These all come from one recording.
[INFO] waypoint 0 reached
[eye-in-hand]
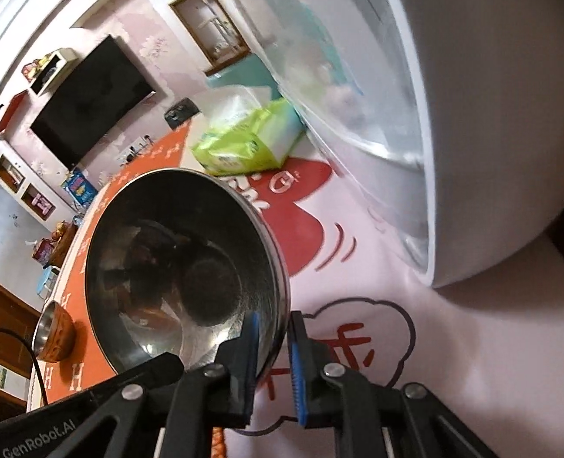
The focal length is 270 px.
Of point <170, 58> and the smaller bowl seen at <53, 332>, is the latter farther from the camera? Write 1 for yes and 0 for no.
0

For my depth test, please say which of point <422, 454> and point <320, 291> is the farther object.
point <320, 291>

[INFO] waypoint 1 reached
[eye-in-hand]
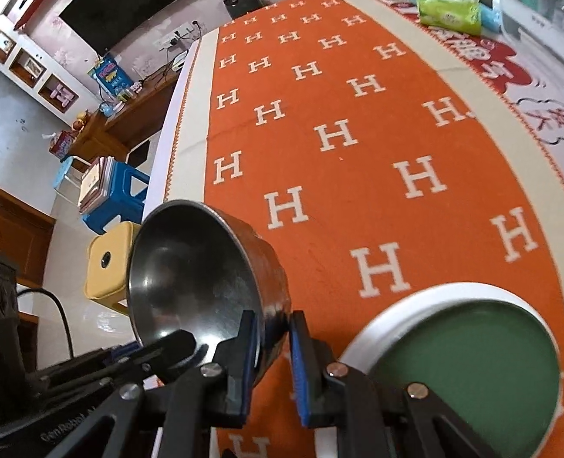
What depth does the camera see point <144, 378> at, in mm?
119

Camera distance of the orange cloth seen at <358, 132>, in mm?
297

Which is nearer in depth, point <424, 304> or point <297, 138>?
point <424, 304>

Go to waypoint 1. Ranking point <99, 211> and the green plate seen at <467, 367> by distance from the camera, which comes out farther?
point <99, 211>

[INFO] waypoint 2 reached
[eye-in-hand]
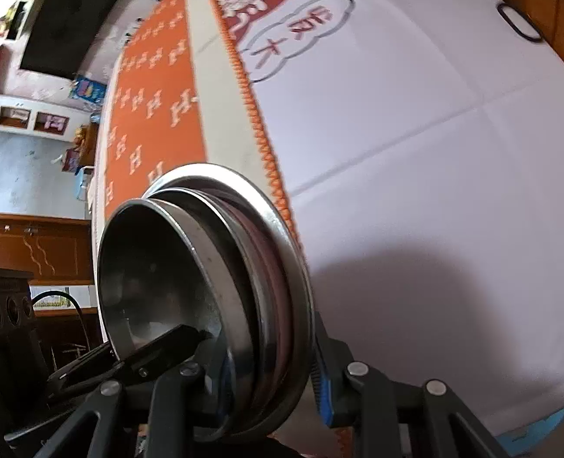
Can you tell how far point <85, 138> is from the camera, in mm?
1945

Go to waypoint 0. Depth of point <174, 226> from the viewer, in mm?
151

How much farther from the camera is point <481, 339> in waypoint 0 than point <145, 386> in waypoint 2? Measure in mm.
56

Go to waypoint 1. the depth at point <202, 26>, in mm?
1543

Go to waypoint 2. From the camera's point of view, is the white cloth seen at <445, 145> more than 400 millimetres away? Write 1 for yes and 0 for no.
0

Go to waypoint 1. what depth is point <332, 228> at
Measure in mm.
258

